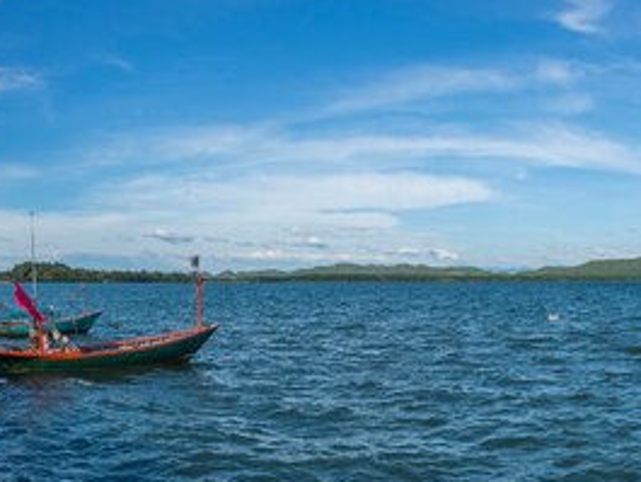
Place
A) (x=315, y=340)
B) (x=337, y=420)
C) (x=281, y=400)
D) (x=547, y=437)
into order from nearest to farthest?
(x=547, y=437), (x=337, y=420), (x=281, y=400), (x=315, y=340)

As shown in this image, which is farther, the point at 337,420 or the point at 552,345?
the point at 552,345

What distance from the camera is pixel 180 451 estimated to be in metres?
25.5

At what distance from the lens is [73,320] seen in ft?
241

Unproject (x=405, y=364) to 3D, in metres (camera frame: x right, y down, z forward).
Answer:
(4.49, 6.55, 45.94)

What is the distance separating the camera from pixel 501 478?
2036 cm

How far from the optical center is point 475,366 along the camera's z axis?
1721 inches

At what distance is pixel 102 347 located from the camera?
4621 centimetres

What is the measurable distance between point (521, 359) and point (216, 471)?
27.2m

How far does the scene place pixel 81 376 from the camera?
4359cm

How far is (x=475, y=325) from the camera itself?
78.4 m

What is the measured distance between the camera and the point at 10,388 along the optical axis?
40.2 meters

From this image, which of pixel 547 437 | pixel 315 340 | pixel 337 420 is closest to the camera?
pixel 547 437

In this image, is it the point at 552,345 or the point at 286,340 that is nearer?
the point at 552,345

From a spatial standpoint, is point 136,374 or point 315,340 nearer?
point 136,374

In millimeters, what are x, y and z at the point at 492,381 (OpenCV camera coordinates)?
(7546, 6216, 37633)

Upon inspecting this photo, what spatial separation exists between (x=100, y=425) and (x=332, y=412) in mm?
7597

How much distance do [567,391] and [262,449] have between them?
1418 centimetres

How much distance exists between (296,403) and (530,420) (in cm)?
988

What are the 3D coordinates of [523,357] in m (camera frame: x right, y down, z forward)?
(11.39, 6.56, 47.76)

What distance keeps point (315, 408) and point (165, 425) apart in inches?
210

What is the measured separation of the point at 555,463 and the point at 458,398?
38.0 feet

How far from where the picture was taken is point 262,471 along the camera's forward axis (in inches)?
890
